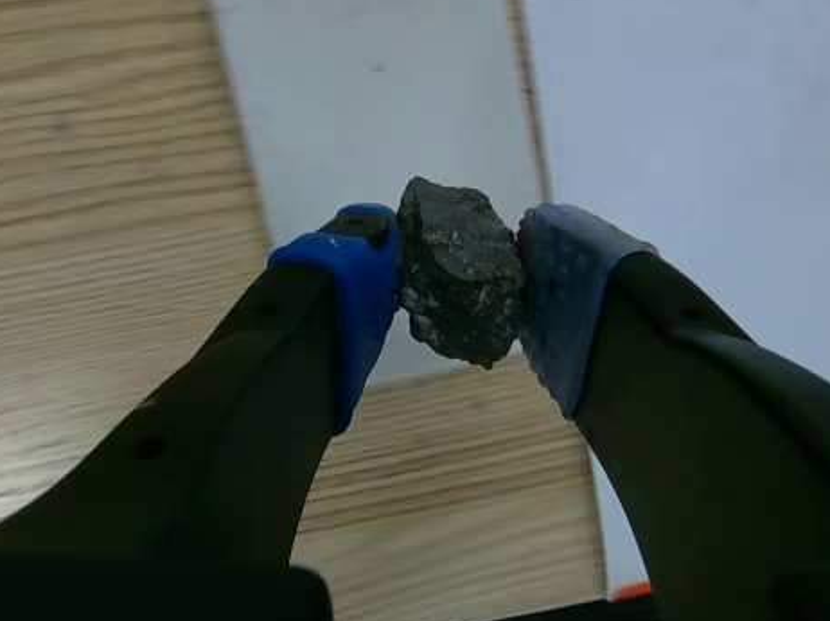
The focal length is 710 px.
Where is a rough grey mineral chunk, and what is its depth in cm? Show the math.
Pixel: (460, 270)
Opposite edges: (459, 189), (463, 358)
Apparent size = sqrt((463 - 459)**2 + (358 - 189)**2) = 169 px
True size ~ 3.3 cm
Depth = focal length * true size / apparent size = 710 * 3.3 / 169 = 13.9 cm
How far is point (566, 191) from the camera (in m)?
0.170
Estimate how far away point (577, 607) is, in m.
0.188
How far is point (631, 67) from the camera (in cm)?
16.6
